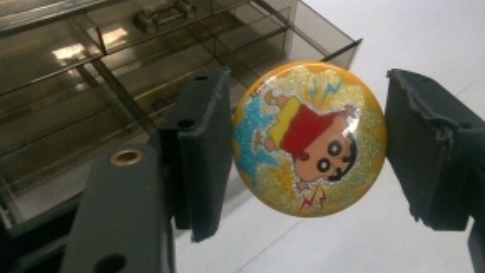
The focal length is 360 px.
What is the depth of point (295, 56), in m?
0.304
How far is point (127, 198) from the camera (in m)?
0.065
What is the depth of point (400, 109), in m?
0.097
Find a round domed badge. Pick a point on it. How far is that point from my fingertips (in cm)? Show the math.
Where the fingertips would meet: at (300, 116), depth ≈ 10.8 cm
Round domed badge: at (310, 139), depth ≈ 9.4 cm
Ahead = object depth - fingertip depth = 9.4 - 10.8 = -1.4 cm
Right of the fingertips ≈ 0.2 cm
Down from the fingertips ≈ 0.7 cm
Total distance = √(ahead² + right² + down²) = √((-1.4)² + 0.2² + 0.7²) = 1.6 cm
